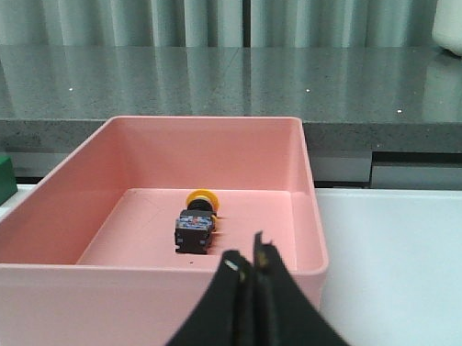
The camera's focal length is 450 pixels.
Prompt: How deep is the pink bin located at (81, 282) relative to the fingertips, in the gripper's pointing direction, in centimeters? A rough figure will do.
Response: 14cm along the approach axis.

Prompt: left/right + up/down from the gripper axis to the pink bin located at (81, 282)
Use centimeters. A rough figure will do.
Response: Move the gripper 11cm left and 10cm down.

